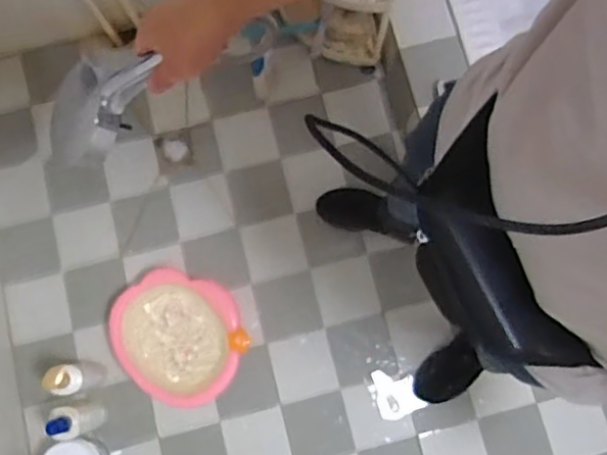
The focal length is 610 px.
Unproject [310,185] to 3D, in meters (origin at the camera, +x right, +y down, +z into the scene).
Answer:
(0.018, -0.114, 1.647)

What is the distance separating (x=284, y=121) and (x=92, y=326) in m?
0.741

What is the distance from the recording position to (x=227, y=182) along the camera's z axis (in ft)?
5.399

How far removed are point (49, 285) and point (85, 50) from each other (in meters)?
0.651

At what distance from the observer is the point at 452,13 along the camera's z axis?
1515 millimetres

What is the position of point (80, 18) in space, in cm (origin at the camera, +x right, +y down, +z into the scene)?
(-58.3, -54.5, 159.2)

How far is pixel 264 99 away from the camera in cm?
167.1

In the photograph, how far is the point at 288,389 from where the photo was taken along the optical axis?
5.021 feet

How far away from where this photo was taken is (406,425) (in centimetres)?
153.2

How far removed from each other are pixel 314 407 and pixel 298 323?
0.212 meters

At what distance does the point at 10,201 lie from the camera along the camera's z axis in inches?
63.65

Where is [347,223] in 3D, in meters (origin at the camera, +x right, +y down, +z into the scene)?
(0.112, -0.009, 1.534)

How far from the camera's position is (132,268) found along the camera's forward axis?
158.1 cm

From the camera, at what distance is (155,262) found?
1.597 metres

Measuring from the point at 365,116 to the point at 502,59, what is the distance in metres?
1.172

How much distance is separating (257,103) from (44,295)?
2.490ft

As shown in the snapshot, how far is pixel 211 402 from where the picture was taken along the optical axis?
59.72 inches

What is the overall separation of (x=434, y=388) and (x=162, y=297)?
713 mm
